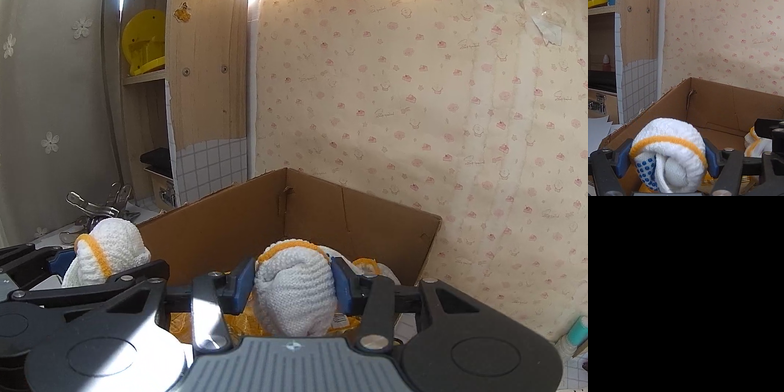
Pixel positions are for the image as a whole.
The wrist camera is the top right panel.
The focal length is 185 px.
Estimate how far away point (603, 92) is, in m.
0.388
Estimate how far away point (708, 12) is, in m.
0.336
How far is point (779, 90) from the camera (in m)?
0.327
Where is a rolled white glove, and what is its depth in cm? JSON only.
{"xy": [669, 152], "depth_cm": 10.6}
